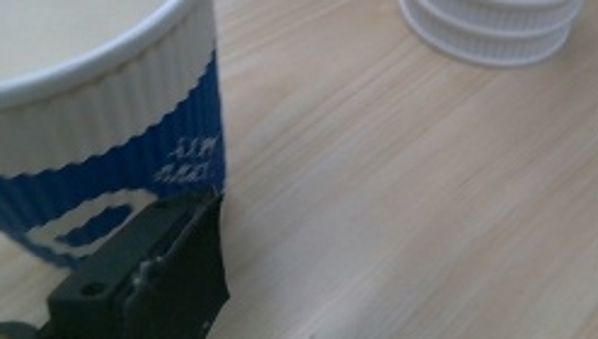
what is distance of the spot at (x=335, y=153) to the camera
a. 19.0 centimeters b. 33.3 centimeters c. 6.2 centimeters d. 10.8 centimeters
a. 19.0 centimeters
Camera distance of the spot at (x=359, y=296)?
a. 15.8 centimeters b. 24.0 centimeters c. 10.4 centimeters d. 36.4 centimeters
a. 15.8 centimeters
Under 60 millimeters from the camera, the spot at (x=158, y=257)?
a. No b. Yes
a. No
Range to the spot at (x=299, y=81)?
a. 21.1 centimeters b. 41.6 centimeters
a. 21.1 centimeters
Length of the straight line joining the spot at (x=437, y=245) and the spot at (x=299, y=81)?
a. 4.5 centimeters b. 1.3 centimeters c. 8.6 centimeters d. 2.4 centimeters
c. 8.6 centimeters
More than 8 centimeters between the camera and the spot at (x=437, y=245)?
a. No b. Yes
b. Yes
